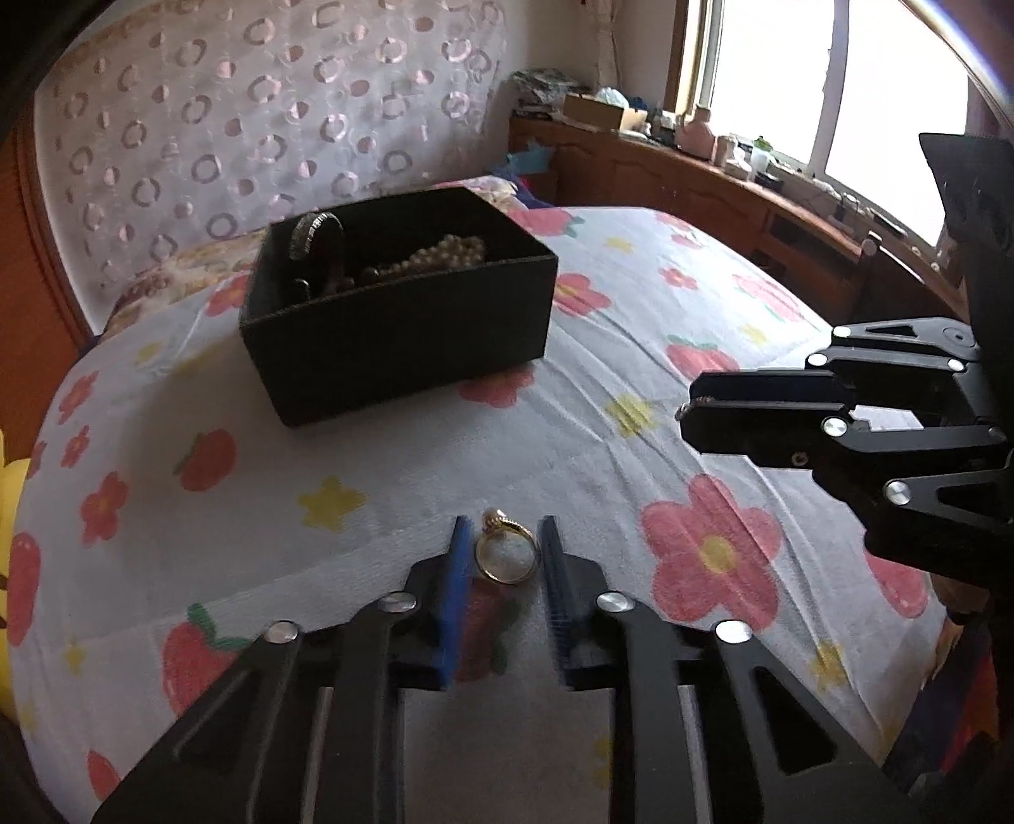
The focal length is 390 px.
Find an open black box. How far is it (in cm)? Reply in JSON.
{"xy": [393, 343], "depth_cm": 14.6}
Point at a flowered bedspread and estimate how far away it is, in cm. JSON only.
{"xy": [355, 457], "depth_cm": 14.9}
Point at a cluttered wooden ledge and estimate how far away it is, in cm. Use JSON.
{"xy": [729, 172], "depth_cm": 100.1}
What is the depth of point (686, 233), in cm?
35.6
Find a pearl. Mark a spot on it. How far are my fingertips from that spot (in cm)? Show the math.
Where the fingertips would meet: pixel (505, 532), depth ~ 13.1 cm
Pearl: pixel (506, 558), depth ~ 12.7 cm
Forward = object depth - fingertip depth = 12.7 - 13.1 = -0.4 cm
Right of the fingertips ~ 0.0 cm
Down from the fingertips ~ 0.8 cm
Total distance = sqrt(forward**2 + right**2 + down**2) = sqrt((-0.4)**2 + 0.0**2 + 0.8**2) = 0.9 cm
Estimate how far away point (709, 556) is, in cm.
12.9
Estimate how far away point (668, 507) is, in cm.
14.2
